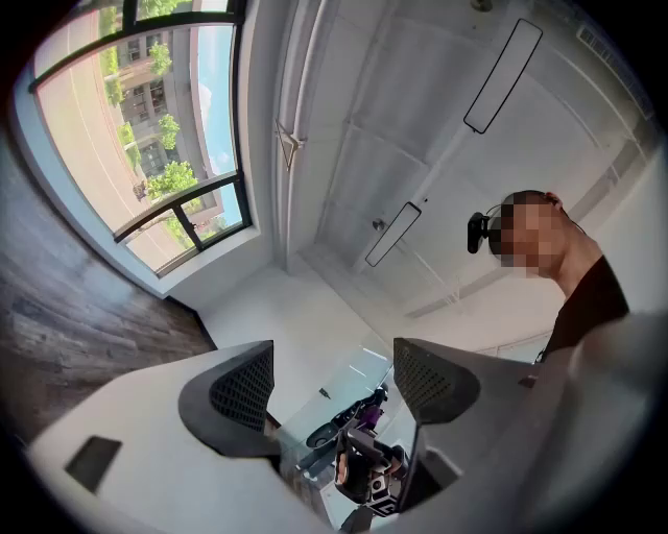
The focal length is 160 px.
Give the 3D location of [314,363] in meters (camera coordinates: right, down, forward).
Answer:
(-0.265, 1.532, 2.256)

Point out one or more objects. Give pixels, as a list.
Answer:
- window (158, 137)

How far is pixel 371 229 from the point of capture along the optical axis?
2.609 meters

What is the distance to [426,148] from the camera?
138.7 centimetres

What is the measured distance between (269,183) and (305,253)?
1855mm

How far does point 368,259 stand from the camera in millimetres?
2323

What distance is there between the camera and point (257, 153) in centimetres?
124.8

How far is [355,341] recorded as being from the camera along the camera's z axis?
8.408 feet

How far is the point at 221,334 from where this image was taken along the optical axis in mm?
2173

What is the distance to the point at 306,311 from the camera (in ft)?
8.819

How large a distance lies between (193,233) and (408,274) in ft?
10.995

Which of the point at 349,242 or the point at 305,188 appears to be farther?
the point at 349,242

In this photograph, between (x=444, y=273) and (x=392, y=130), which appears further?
(x=444, y=273)

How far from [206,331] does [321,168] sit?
3.108 meters

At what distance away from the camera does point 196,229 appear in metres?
1.667

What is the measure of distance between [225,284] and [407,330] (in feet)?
11.719

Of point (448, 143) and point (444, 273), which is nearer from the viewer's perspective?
point (448, 143)

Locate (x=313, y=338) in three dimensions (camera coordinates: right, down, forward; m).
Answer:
(-0.295, 1.188, 2.464)
